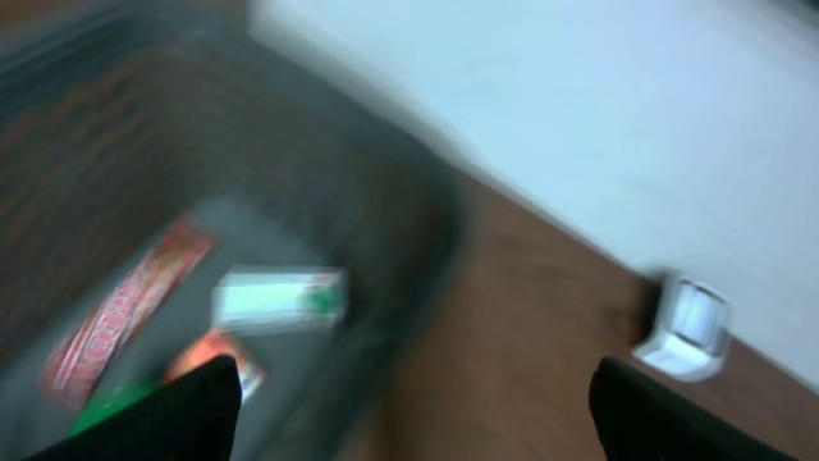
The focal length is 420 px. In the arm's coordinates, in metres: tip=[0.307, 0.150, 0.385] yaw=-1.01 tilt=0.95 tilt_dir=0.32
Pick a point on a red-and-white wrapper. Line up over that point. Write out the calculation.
Red-and-white wrapper: pixel (78, 360)
Going straight down, the gripper lands at: (289, 420)
Error right in the image ≈ -0.195 m
Error up in the image ≈ 0.046 m
Image right, in the arm's axes = (cos(yaw), sin(yaw)) = (cos(-1.01), sin(-1.01)) = (0.532, -0.847)
Image up, in the arm's axes = (-sin(yaw), cos(yaw)) = (0.847, 0.532)
Move = error right * image right + error up * image up = -0.195 * (0.532, -0.847) + 0.046 * (0.847, 0.532) = (-0.065, 0.190) m
Goal = tip + move = (0.307, 0.150) + (-0.065, 0.190) = (0.242, 0.340) m
Distance to move = sqrt((-0.065)^2 + 0.190^2) = 0.201 m
Lined up before moving (within 0.02 m)? 0.201 >= 0.02, so no
